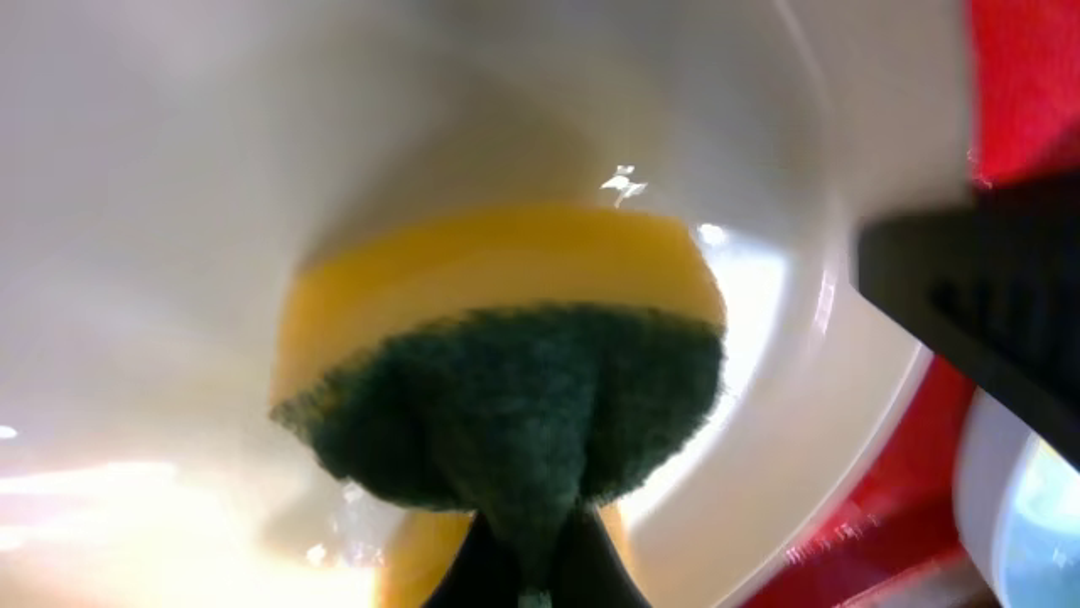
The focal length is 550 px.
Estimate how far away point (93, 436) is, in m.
0.08
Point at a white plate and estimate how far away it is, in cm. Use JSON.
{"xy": [226, 127], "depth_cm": 6.7}
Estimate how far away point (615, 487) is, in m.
0.07
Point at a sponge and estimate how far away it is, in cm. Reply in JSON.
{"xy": [503, 338], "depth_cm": 6.6}
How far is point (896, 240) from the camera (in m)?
0.09
